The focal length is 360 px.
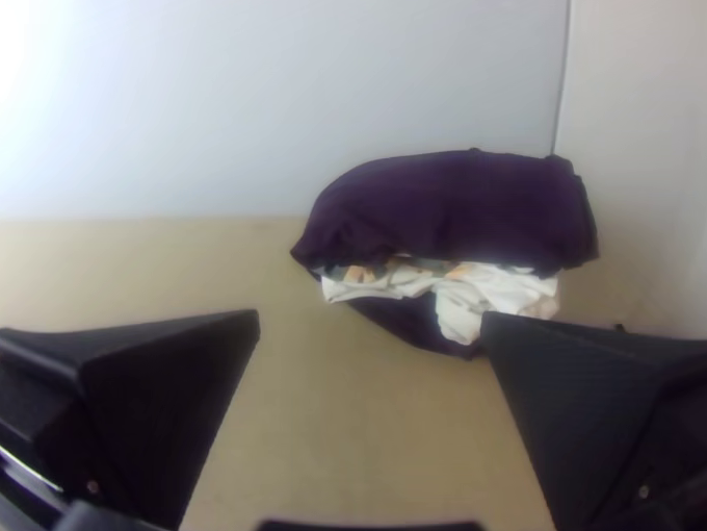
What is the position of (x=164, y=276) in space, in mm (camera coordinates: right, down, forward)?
(-237, 18, 405)

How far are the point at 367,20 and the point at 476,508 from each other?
69.2 cm

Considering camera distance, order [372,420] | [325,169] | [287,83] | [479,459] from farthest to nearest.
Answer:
[325,169] > [287,83] > [372,420] > [479,459]

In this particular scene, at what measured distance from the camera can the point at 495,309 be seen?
0.972ft

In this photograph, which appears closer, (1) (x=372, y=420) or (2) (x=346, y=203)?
(1) (x=372, y=420)

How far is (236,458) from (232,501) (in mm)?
35

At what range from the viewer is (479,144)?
2.203ft

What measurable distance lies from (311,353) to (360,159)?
44.5 centimetres

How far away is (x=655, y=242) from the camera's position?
0.883 m

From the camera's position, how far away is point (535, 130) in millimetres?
667

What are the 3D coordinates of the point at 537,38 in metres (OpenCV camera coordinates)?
(0.383, -0.469, 0.562)

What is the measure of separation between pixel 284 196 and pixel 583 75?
726 mm

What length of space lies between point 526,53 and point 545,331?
74.7cm

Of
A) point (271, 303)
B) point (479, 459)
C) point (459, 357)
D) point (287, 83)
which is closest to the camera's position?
point (479, 459)

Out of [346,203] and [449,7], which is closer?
[346,203]

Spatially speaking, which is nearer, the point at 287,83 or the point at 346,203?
the point at 346,203

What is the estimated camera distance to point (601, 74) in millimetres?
603

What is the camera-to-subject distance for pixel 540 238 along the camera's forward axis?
10.35 inches

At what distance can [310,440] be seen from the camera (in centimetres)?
23.8

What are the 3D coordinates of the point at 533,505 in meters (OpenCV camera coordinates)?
(0.118, 0.169, 0.180)

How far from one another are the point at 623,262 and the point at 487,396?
3.202 ft

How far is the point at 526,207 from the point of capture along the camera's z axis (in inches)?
10.67

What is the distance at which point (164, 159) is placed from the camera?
0.608 m
